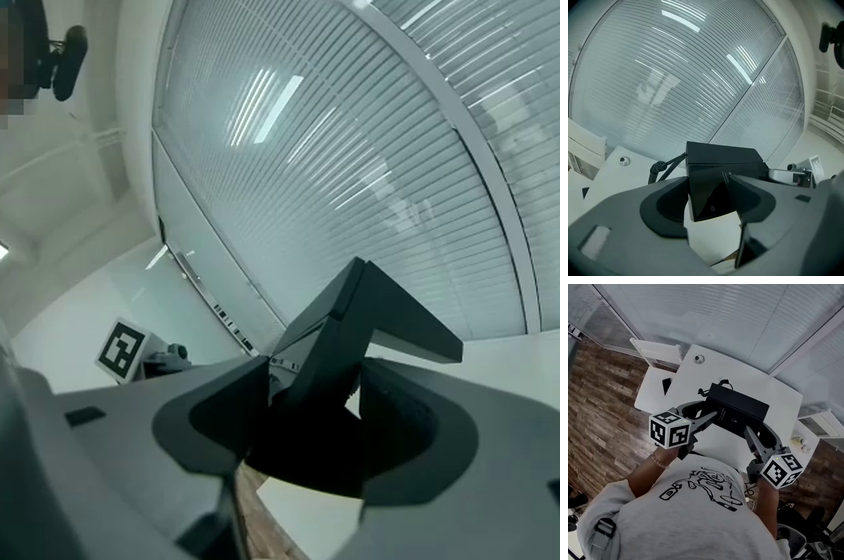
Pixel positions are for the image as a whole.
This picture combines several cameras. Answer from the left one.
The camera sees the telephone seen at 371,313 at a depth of 92 millimetres.
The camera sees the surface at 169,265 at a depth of 2982 millimetres.
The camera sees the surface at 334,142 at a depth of 400 millimetres.
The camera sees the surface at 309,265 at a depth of 730 millimetres.
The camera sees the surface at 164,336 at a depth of 2732 millimetres.
